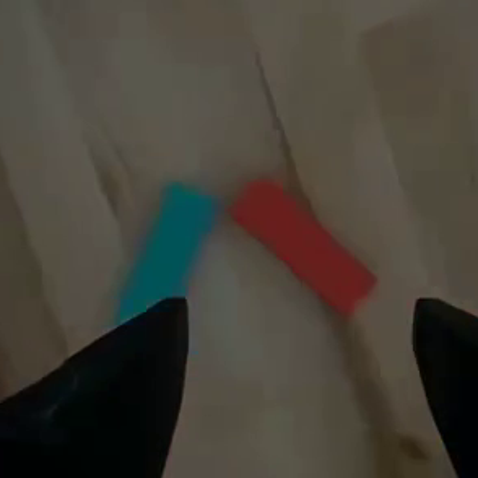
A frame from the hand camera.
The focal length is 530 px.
Moving the center of a region of interest from the blue block near (158,278) over to the red block near (267,210), is the horizontal move to the right or left?
=> right
If this photo were mirrored horizontally, which would appear on the left, the red block near (267,210) or the blue block near (158,278)?
=> the red block
